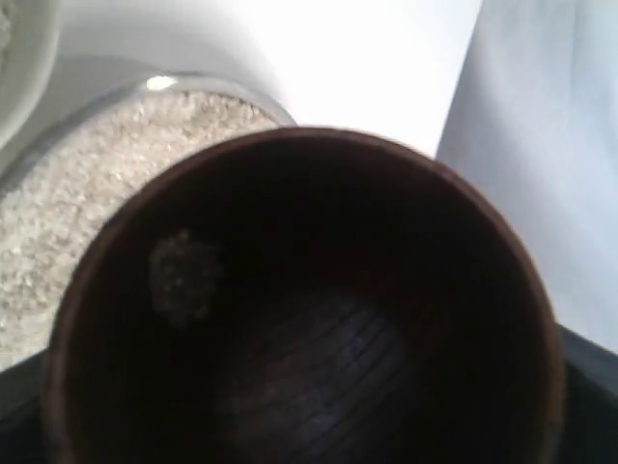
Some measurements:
In terms of distance from the camera, by what margin does pixel (582, 121) exceed pixel (223, 56) (cm)? Tell me briefly.
Answer: Just about 36.3 centimeters.
Could you work out the distance between the rice-heaped steel plate at pixel (159, 82) and pixel (323, 88) (cm)? Tell me briefly.
Answer: roughly 16.9 centimeters
Along the viewing direction, how far away is the rice-heaped steel plate at pixel (159, 82) (cm)? Tell me briefly.
Answer: It's about 21.5 centimeters away.
What's the range from the camera to pixel (98, 156) (cm)? Tell me briefly.
Answer: About 20.1 centimeters from the camera.
please estimate depth for pixel (140, 88)
Answer in cm. Tell me briefly.
Answer: Roughly 20.9 centimeters.
how far apart pixel (521, 216) and pixel (223, 56)
Answer in cm. Tell me briefly.
Answer: 53.4 centimeters or so.
whether pixel (323, 88) is farther from the viewer than pixel (210, 98)
Answer: Yes.
Can you measure pixel (210, 98) to pixel (98, 156) (cm)? Tell me briefly.
Answer: About 6.4 centimeters, straight-line.
